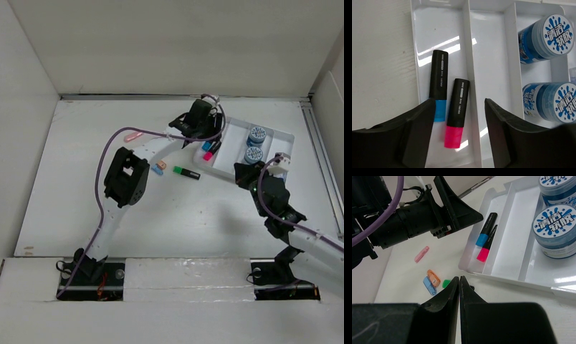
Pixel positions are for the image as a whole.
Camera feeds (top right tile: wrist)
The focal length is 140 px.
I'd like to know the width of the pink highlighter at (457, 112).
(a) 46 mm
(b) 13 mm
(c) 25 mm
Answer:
(c) 25 mm
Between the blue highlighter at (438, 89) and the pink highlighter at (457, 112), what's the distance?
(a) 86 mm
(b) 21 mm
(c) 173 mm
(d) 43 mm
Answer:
(d) 43 mm
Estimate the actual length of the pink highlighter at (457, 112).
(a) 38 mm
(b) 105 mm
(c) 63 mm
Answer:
(b) 105 mm
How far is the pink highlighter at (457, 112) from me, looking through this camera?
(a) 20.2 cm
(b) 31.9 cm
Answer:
(a) 20.2 cm
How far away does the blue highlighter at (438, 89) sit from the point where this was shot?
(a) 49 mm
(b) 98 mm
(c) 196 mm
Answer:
(c) 196 mm
